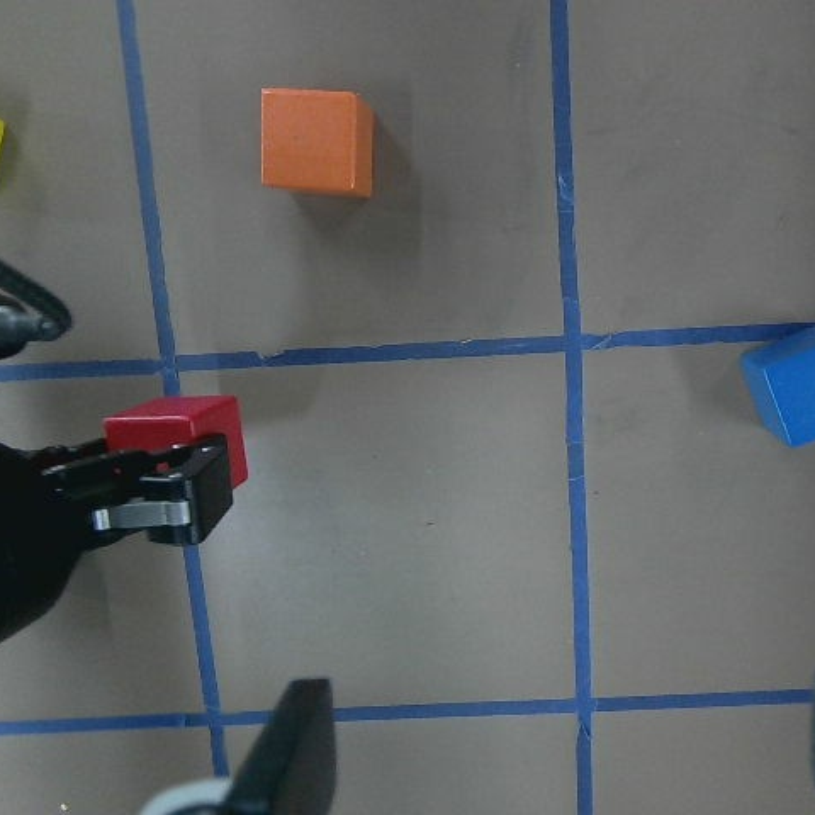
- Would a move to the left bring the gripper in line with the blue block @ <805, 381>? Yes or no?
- No.
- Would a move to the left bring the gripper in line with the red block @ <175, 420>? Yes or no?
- Yes.
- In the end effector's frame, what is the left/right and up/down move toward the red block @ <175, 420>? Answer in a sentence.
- In the tool frame, pointing the fingers straight at the red block @ <175, 420> calls for a shift of 16.6cm left and 2.9cm up.
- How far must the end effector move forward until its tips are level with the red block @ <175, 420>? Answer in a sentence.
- Ignoring sideways offset, the red block @ <175, 420> is ahead of the fingertips along the tool axis by 20.8cm.
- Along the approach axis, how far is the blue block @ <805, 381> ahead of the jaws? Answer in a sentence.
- The approach depth from the fingertips to the blue block @ <805, 381> is about 26.9cm.
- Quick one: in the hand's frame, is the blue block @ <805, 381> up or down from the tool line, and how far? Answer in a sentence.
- In the gripper's frame, the vertical correction needed to align with the blue block @ <805, 381> is 4.2cm up.
